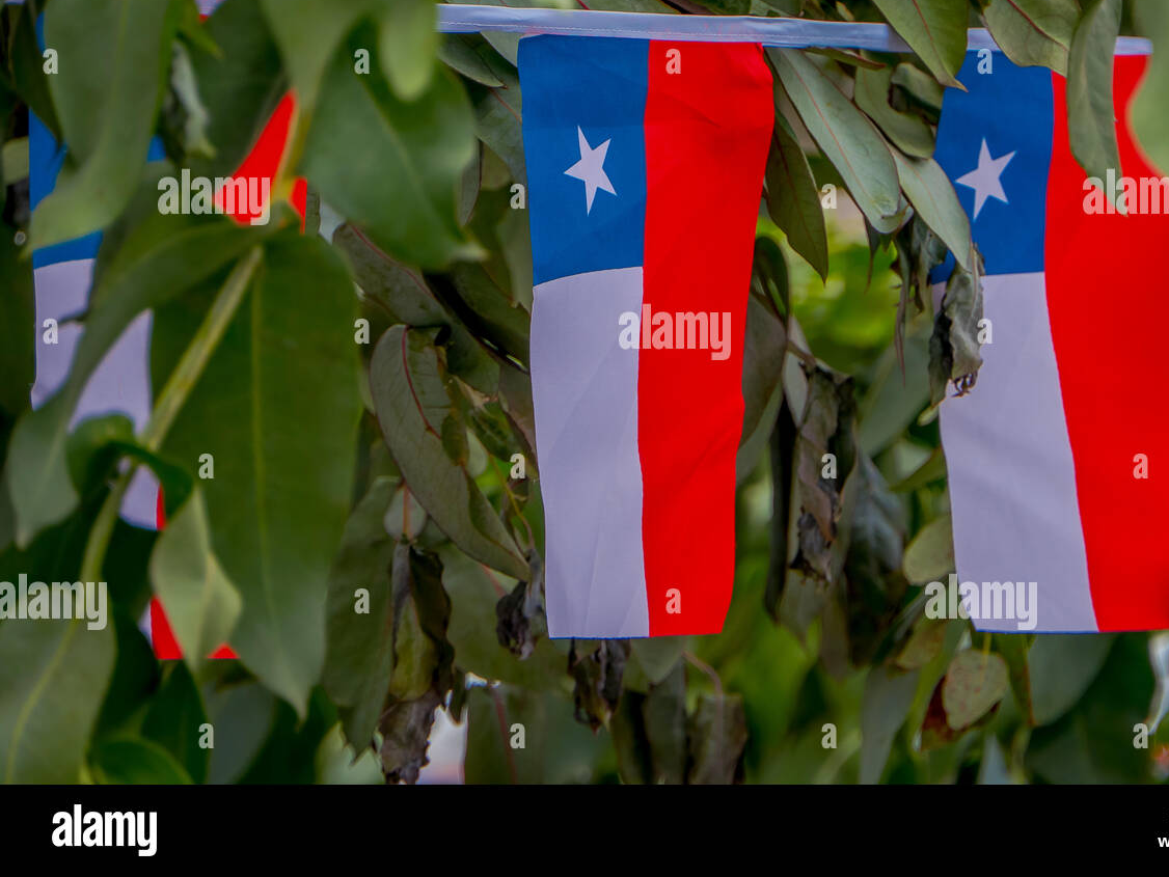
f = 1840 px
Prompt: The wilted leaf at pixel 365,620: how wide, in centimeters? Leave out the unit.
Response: 3.8

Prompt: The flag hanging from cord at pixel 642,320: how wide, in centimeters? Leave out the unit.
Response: 10.5

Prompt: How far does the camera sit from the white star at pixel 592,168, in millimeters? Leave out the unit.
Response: 911

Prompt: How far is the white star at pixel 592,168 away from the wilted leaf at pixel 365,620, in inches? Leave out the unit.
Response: 12.9

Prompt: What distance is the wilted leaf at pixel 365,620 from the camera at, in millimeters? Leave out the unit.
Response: 1076

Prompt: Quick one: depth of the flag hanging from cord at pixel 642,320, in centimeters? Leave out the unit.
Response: 91.2

